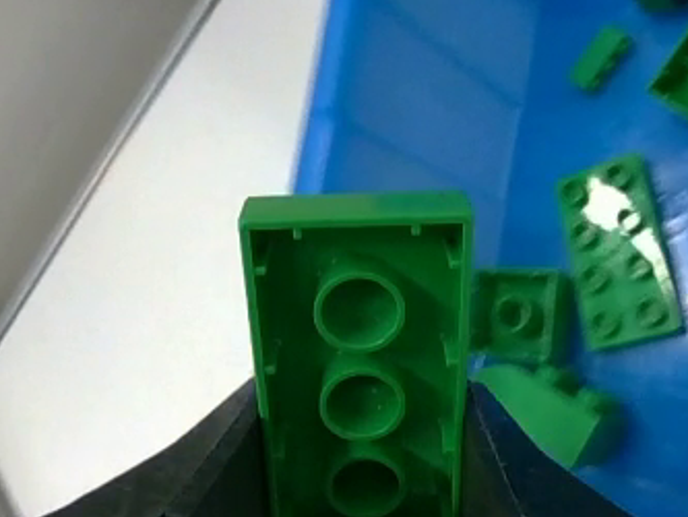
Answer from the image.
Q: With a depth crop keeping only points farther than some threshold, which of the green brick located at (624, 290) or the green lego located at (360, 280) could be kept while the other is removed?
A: The green brick.
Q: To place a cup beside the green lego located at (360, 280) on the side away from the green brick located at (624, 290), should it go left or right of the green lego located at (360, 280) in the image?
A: Left.
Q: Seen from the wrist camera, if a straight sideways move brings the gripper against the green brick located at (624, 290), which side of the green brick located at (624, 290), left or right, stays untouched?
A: Right.
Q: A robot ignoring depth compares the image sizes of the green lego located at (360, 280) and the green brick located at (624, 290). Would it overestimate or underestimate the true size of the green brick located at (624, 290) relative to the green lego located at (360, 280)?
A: Underestimate.
